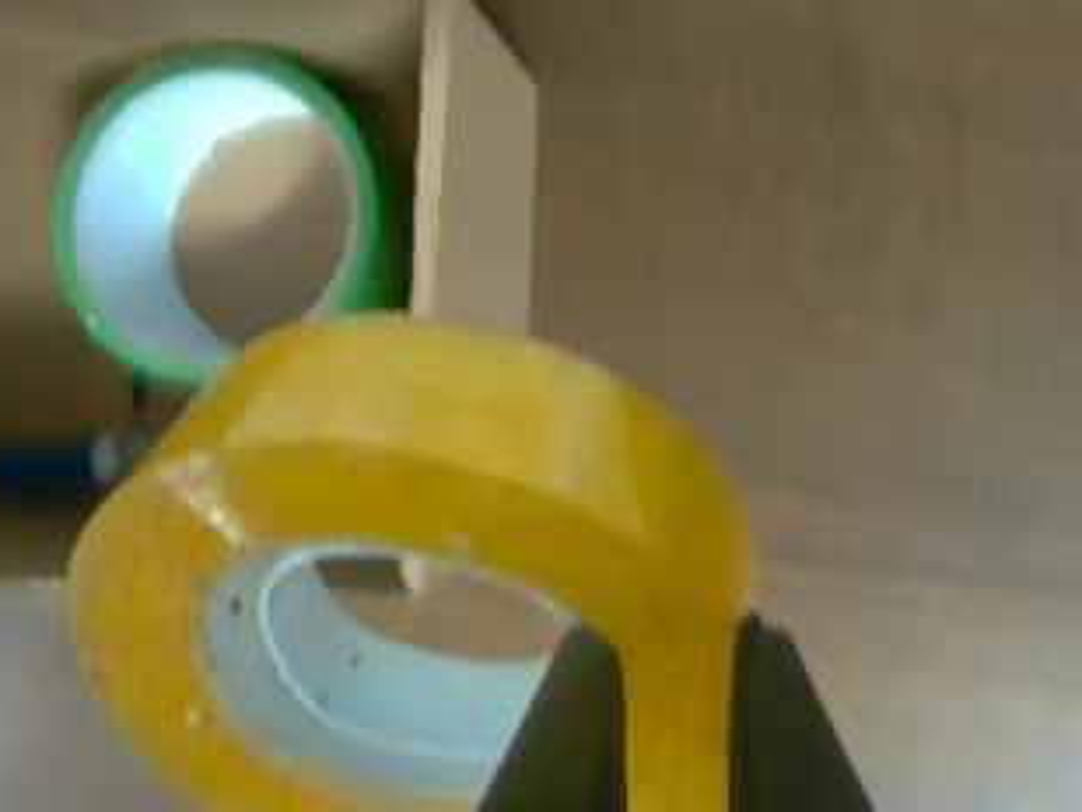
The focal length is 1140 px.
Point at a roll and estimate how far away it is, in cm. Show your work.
Position in the image: (222, 96)
Edges: (60, 269), (373, 144)
Size in the image = √((373 − 60)² + (269 − 144)²) = 337 px
Real size ≈ 9.1 cm
Distance from the camera = focal length × real size ÷ size in the image = 1140 × 9.1 ÷ 337 = 30.8 cm
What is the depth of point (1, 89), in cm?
35.8
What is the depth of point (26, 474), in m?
0.34
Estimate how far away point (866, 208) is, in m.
0.34
